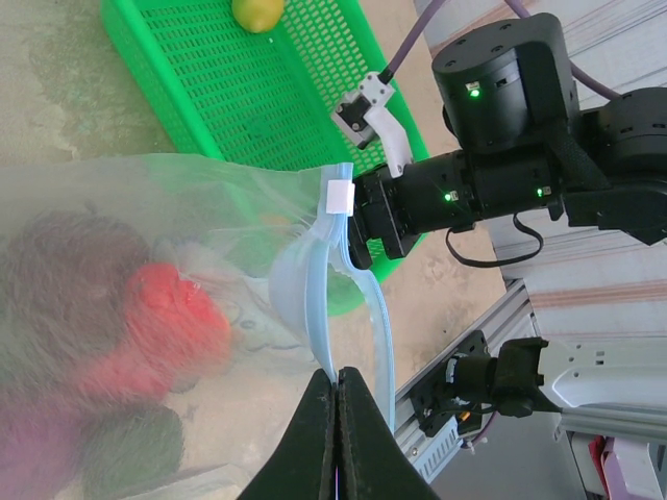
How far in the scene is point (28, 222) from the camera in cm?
28.7

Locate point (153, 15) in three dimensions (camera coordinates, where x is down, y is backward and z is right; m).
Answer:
(-0.221, -0.382, -0.167)

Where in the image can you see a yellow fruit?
(257, 10)

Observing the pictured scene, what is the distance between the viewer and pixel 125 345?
0.290 meters

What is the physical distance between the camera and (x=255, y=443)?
365 mm

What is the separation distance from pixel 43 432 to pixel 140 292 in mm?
106

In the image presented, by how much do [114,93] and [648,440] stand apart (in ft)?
3.084

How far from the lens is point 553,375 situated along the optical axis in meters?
0.453

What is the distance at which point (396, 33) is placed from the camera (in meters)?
0.664

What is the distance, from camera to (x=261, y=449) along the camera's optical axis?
36.7 cm

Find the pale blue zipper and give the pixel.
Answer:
(313, 313)

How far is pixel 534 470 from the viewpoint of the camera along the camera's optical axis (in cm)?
69.6

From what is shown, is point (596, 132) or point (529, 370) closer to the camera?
point (596, 132)

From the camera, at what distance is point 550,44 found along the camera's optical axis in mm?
214

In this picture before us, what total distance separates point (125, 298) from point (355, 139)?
21.2cm

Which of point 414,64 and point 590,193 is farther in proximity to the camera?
point 414,64

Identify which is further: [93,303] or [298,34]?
[298,34]

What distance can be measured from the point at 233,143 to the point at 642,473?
939 mm

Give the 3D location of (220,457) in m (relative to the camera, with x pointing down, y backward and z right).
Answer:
(0.176, -0.338, -0.091)
